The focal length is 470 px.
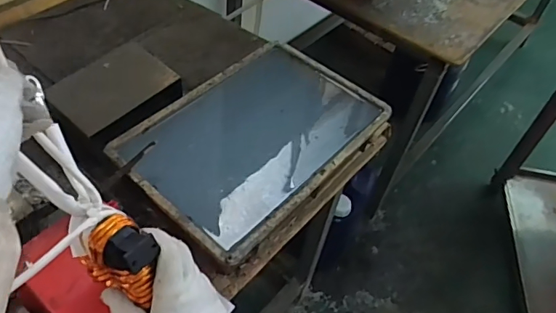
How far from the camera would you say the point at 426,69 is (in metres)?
1.24

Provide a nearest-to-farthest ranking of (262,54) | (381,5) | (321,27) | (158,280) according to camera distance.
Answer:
(158,280) < (262,54) < (381,5) < (321,27)

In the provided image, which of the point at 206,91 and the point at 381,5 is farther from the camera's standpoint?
the point at 381,5

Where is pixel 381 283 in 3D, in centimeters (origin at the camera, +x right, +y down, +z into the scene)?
(33.7, 41.5, 157.7)

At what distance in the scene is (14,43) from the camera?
0.98 m

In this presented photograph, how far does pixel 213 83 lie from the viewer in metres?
0.88

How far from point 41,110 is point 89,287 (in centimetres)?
25.0

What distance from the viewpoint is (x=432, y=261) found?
1.64 meters

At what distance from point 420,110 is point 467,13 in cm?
29.3

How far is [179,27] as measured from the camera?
1100mm

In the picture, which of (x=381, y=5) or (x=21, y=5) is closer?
(x=21, y=5)

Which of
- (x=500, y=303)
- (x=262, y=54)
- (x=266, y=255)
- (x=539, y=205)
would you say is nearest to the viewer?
(x=266, y=255)

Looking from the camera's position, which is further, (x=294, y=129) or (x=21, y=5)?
(x=21, y=5)

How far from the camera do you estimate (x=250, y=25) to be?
5.142 ft

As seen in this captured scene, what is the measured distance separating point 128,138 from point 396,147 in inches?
35.96

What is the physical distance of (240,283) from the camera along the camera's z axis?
2.350ft

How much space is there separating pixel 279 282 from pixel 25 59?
977 mm

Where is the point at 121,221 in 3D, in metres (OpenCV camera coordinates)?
(-0.157, 0.065, 0.463)

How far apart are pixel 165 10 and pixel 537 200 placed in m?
1.35

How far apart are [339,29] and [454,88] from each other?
2.266ft

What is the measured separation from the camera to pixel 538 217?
1.64 meters

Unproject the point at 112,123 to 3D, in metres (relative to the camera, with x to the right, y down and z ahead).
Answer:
(-0.277, -0.055, 0.771)

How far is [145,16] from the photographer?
1.12m
